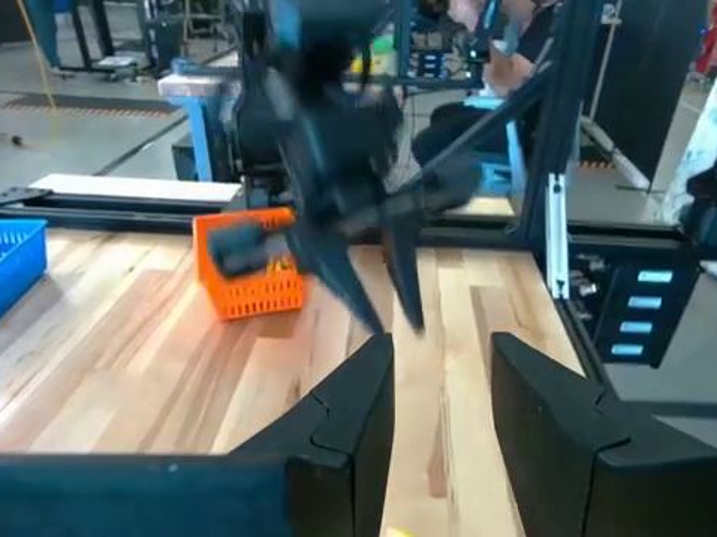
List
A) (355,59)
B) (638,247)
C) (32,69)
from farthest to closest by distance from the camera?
1. (32,69)
2. (638,247)
3. (355,59)

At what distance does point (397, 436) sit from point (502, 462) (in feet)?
0.27

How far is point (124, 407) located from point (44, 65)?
18.601ft

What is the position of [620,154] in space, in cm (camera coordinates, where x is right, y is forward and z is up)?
(195.2, 344.3, 84.9)

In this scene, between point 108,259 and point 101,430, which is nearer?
point 101,430

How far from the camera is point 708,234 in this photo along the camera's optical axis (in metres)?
0.60

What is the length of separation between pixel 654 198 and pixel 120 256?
3354 millimetres

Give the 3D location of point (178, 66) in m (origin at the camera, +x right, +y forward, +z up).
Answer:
(-0.616, 1.734, 0.699)

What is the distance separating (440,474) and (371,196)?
0.21 meters

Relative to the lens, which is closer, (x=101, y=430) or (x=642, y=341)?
(x=101, y=430)

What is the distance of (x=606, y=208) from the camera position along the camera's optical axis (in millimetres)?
2882

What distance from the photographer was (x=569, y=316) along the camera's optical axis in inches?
20.39

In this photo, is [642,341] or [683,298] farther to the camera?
[642,341]

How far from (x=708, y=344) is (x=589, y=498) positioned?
88.48 inches

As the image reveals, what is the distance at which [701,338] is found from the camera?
6.035 feet

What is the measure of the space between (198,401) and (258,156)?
29.8cm

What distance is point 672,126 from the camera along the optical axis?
3052mm

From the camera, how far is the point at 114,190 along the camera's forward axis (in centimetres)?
77.9

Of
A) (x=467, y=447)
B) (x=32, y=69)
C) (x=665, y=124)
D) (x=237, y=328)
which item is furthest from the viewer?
(x=32, y=69)

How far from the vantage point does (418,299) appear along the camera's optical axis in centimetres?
30.2

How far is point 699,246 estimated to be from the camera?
60.9 centimetres

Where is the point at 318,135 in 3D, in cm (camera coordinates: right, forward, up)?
(-2.1, 26.8, 7.3)

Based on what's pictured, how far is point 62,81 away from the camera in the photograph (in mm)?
5232
